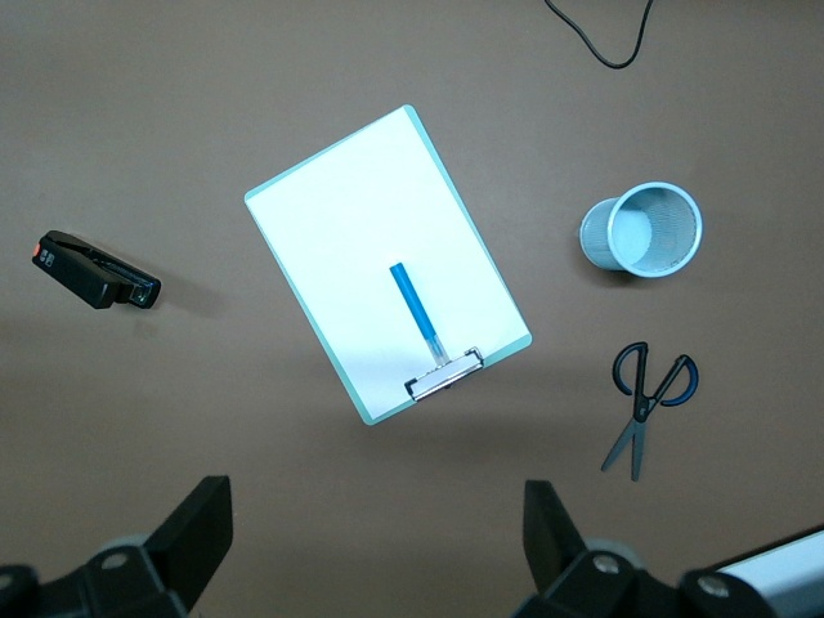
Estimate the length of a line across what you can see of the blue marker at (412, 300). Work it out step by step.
Real size: about 12.9 cm
Edges: (395, 264), (444, 365)
Apparent size = sqrt((444 - 395)^2 + (365 - 264)^2) = 112 px
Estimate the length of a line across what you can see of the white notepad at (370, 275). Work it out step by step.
Real size: about 21.9 cm
Edges: (304, 310), (472, 222)
Apparent size = sqrt((472 - 304)^2 + (310 - 222)^2) = 190 px
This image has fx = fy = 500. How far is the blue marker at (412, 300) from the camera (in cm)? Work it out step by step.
Depth = focal length * real size / apparent size = 500 * 12.9 / 112 = 57.6 cm
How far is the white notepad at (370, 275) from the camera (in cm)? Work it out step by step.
Depth = focal length * real size / apparent size = 500 * 21.9 / 190 = 57.6 cm
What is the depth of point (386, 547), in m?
0.60
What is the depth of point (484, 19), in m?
0.55
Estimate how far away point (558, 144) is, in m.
0.56
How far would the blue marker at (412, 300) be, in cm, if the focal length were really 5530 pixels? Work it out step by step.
Depth = focal length * real size / apparent size = 5530 * 12.9 / 112 = 636.9 cm
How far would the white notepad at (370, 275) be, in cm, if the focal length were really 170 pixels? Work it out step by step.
Depth = focal length * real size / apparent size = 170 * 21.9 / 190 = 19.6 cm
